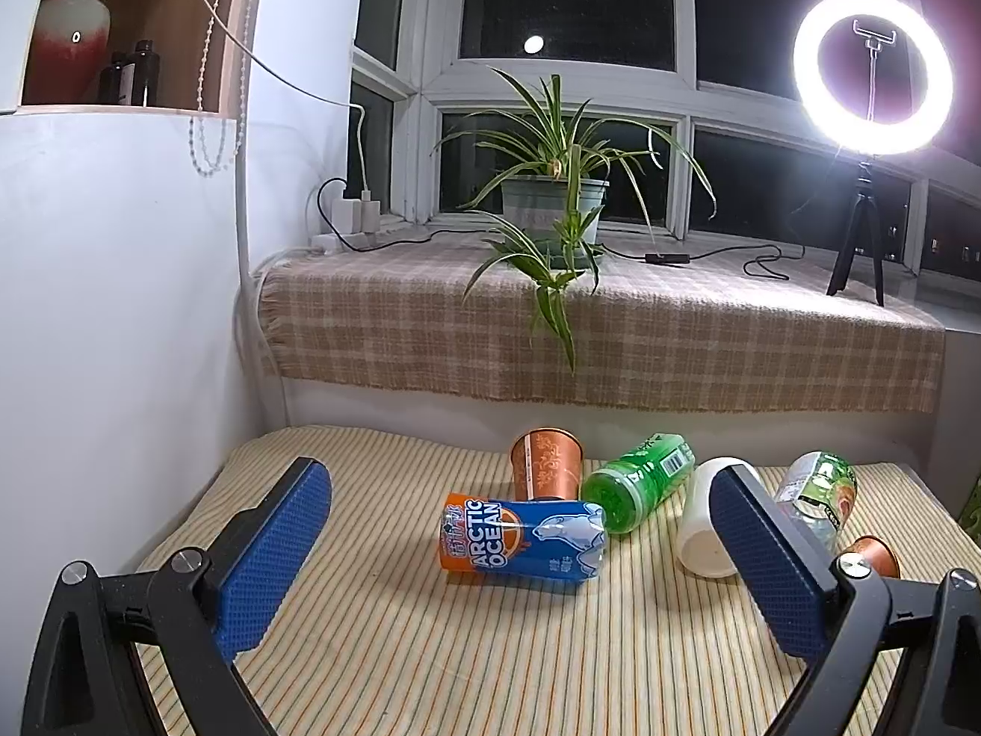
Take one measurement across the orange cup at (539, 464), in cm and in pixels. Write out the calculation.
True size ≈ 6.5 cm
Edges: (512, 465), (581, 464)
Size in pixels = √((581 - 512)² + (465 - 464)²) = 69 px
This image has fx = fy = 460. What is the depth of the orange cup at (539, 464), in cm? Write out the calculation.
Depth = focal length · true size / size in pixels = 460 · 6.5 / 69 = 43.3 cm
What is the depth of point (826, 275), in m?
0.723
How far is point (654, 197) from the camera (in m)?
1.183
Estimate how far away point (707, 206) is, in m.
1.173
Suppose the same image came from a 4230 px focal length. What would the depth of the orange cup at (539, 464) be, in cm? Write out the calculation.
Depth = focal length · true size / size in pixels = 4230 · 6.5 / 69 = 398.5 cm
